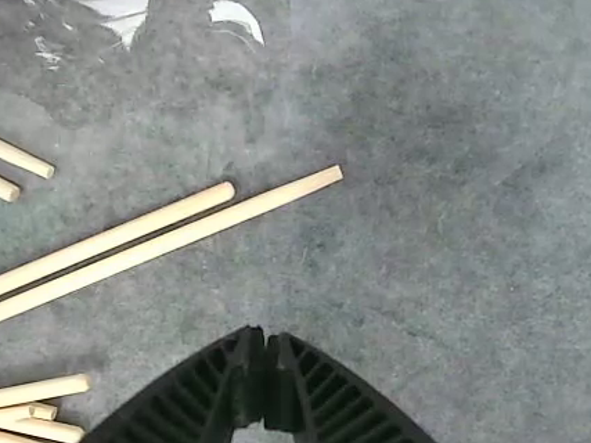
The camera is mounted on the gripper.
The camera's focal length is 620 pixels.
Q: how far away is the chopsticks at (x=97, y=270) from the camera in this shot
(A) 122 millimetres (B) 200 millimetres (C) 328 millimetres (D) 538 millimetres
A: (B) 200 millimetres
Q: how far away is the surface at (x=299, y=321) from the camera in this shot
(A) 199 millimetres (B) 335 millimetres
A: (A) 199 millimetres
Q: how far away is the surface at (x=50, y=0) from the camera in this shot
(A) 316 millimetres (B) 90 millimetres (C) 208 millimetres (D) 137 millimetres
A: (C) 208 millimetres
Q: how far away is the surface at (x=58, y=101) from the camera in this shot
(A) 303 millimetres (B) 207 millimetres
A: (B) 207 millimetres
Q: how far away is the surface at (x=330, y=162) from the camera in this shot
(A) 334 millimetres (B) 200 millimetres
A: (B) 200 millimetres
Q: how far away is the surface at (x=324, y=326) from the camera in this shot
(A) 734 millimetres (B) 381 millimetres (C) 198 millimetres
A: (C) 198 millimetres
